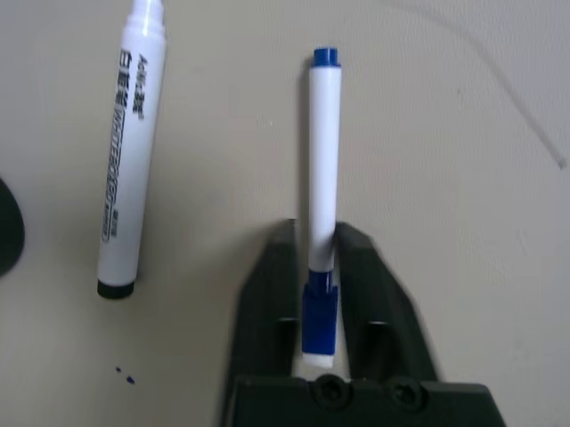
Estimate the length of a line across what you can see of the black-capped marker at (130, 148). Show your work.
Physical size ≈ 1.4 cm
Edges: (110, 146), (151, 151)
Apparent size = √((151 − 110)² + (151 − 146)²) = 41 px
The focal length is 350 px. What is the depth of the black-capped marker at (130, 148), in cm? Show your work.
Depth = focal length × physical size / apparent size = 350 × 1.4 / 41 = 12.0 cm
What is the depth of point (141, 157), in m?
0.128
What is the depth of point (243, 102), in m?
0.126
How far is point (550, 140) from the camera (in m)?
0.115
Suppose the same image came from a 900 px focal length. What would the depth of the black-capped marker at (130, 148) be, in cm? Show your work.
Depth = focal length × physical size / apparent size = 900 × 1.4 / 41 = 30.7 cm
